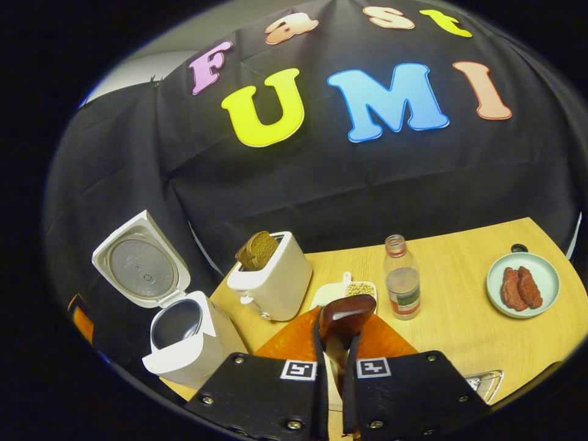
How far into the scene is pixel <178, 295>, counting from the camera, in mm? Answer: approx. 426 mm
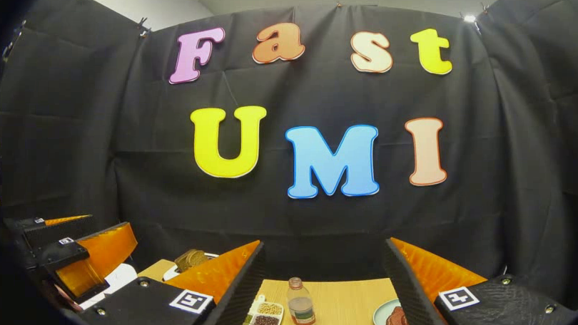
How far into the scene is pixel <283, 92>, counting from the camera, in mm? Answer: approx. 917 mm
